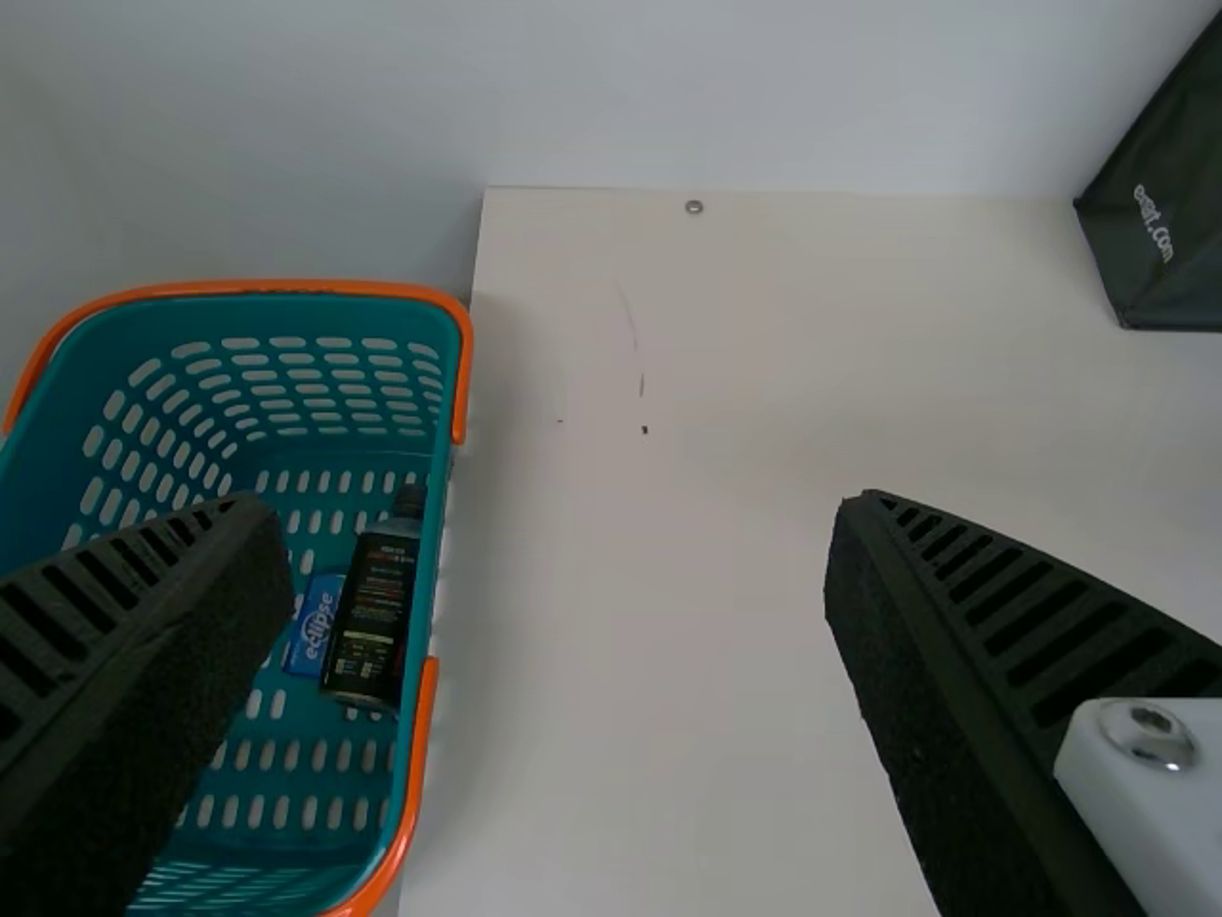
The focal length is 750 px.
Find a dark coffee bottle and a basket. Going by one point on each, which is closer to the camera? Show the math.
Dark coffee bottle: pixel (373, 614), depth ≈ 51.7 cm
Basket: pixel (455, 392), depth ≈ 44.2 cm
Compare the depths: 44.2 < 51.7
Closer: basket
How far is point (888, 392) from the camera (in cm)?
52.0
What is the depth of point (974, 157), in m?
0.570
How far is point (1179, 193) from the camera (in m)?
0.501
